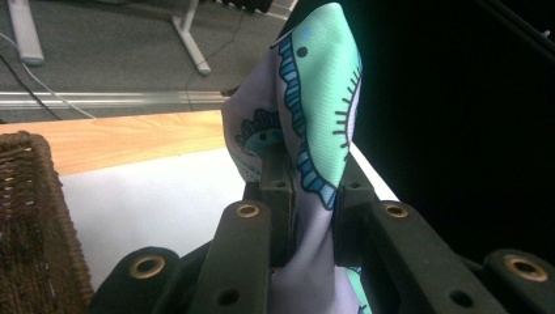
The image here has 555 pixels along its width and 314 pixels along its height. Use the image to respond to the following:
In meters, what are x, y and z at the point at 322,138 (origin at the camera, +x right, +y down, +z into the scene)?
(0.013, -0.006, 0.081)

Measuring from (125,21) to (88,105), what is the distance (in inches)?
27.65

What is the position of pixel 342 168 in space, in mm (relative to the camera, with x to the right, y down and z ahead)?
(19, 3, 82)

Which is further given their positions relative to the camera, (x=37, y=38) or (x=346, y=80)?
(x=37, y=38)

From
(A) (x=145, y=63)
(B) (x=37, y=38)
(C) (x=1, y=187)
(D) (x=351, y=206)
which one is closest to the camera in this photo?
(D) (x=351, y=206)

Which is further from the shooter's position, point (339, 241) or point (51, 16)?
point (51, 16)

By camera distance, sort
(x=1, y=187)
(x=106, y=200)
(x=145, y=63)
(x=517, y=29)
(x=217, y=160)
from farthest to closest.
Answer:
(x=145, y=63) > (x=517, y=29) > (x=217, y=160) > (x=106, y=200) > (x=1, y=187)

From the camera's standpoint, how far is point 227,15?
2220mm

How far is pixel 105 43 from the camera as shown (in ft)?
4.510

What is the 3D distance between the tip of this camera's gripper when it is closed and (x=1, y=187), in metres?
0.244

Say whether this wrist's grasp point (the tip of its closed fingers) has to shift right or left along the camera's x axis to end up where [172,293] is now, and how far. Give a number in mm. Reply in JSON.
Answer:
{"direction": "left", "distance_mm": 30}

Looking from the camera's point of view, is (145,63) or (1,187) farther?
(145,63)

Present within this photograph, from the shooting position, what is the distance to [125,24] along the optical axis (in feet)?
5.055

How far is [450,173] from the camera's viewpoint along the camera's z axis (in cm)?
89.4

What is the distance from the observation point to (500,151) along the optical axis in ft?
2.635

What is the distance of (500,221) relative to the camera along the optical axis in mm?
818

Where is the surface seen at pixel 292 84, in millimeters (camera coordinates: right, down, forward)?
(4, -22, 85)

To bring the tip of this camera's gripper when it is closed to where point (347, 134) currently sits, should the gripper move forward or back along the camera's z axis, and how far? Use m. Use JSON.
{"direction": "back", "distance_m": 0.030}

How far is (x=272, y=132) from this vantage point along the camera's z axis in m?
0.100

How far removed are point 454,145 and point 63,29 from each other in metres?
1.693

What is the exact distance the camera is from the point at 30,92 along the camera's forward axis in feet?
3.382

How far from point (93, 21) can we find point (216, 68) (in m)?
0.648

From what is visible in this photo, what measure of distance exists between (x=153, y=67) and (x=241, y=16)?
3.909 ft

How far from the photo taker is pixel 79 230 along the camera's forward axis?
0.923ft

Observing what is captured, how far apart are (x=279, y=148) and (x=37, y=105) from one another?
50.31 inches

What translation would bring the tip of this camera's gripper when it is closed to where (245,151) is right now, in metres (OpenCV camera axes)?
(-0.023, -0.010, 0.003)

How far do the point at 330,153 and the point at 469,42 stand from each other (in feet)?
3.356
